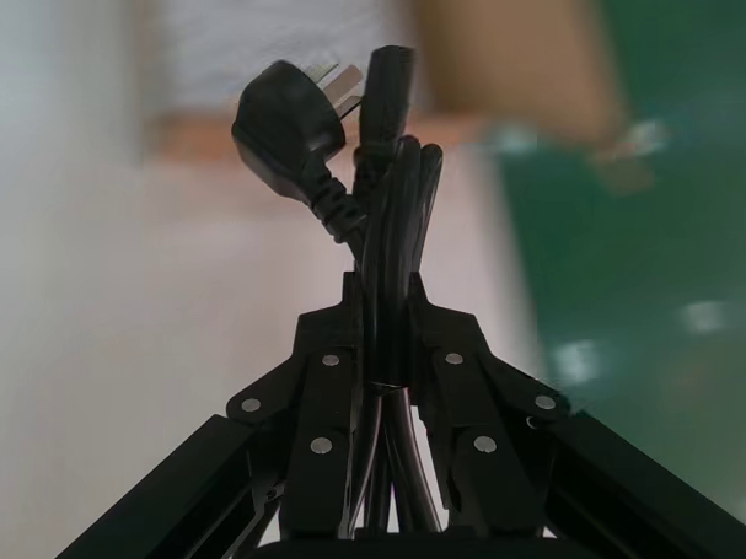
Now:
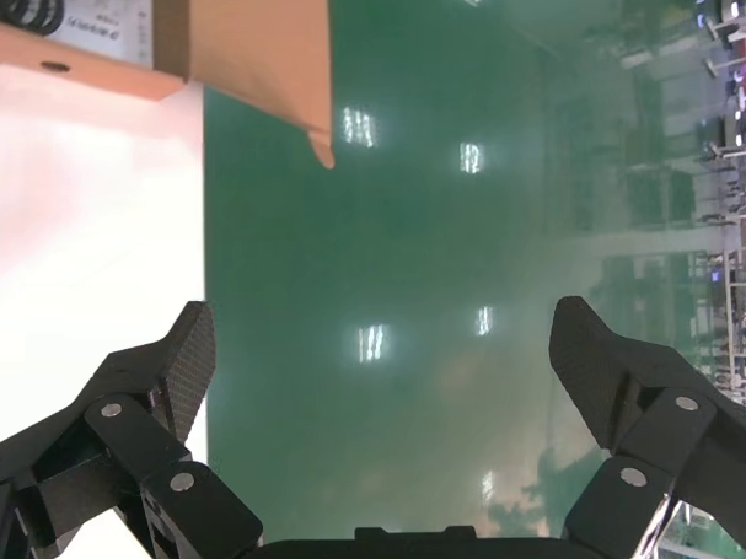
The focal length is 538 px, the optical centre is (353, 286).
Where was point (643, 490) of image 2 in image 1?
on the gripper
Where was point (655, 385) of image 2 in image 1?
on the gripper
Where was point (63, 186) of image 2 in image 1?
hidden
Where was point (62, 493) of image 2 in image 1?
on the gripper
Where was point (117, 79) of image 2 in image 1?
hidden
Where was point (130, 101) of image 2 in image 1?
hidden
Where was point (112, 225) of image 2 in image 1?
hidden
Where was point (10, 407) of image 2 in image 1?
out of view
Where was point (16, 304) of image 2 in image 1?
hidden
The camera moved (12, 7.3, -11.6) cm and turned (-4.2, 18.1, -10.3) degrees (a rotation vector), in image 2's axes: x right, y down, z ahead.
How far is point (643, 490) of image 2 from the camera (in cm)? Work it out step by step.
In image 1: it moves with the camera, so can't triangulate
Depth by eye ≈ 7.9 cm
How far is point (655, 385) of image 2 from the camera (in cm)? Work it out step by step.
In image 1: it moves with the camera, so can't triangulate
Depth by eye ≈ 10.7 cm
